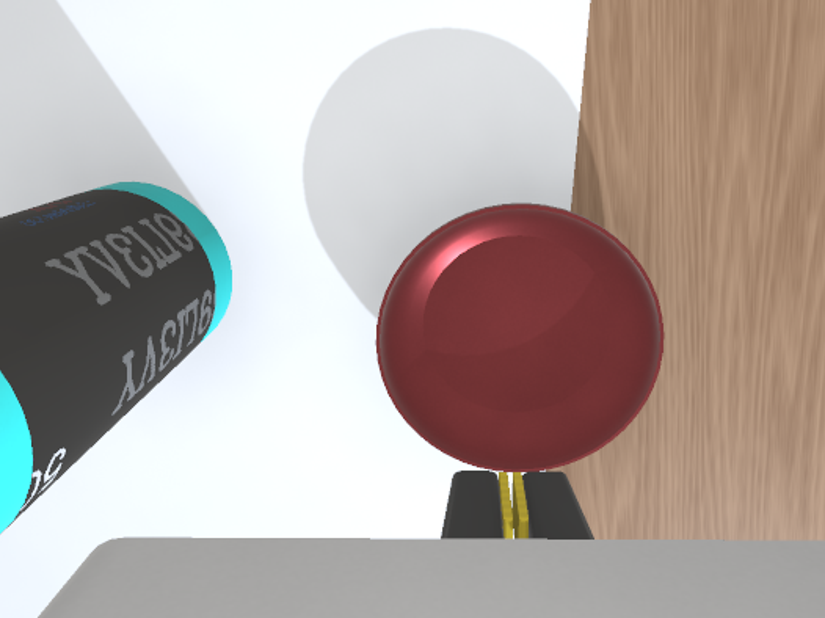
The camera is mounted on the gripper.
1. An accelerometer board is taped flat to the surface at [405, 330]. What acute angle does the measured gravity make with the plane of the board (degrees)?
50 deg
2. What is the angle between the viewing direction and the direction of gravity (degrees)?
20 deg
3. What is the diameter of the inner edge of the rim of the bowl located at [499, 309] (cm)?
8 centimeters
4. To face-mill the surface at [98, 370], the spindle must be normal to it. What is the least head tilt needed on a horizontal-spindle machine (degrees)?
0 deg
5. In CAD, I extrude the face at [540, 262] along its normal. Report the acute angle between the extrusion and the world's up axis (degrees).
0 deg
